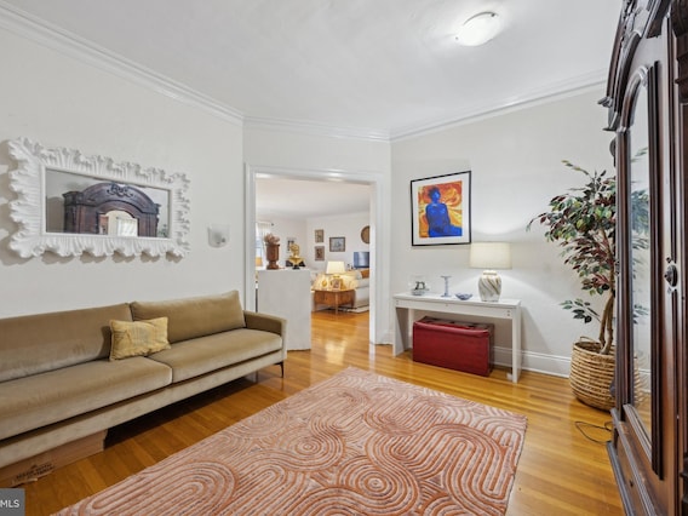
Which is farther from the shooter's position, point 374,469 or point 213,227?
point 213,227

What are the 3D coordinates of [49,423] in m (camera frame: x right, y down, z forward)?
(-1.56, 0.87, 1.57)

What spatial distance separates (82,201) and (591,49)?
415 centimetres

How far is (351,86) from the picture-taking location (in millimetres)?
3042

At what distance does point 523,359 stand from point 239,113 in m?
4.05

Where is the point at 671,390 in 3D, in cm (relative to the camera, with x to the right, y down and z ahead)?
(87, 35, 88)

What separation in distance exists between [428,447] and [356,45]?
2887mm

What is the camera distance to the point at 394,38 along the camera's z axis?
237 cm

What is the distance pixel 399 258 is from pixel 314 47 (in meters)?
2.55

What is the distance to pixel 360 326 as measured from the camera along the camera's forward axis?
17.2 ft

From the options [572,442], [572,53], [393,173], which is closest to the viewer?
[572,442]

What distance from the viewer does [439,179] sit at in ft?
12.5

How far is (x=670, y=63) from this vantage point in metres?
0.86

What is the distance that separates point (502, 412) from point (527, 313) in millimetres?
1279

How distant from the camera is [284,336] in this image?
9.81 feet

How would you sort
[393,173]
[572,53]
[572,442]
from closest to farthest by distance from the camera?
1. [572,442]
2. [572,53]
3. [393,173]

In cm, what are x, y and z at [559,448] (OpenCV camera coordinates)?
(131, 117, 199)

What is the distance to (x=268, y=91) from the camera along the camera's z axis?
121 inches

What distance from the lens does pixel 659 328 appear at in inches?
39.4

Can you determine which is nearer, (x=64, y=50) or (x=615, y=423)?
(x=615, y=423)

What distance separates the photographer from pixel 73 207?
228 cm

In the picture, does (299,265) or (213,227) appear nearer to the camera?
(213,227)

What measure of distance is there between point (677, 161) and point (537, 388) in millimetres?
2624
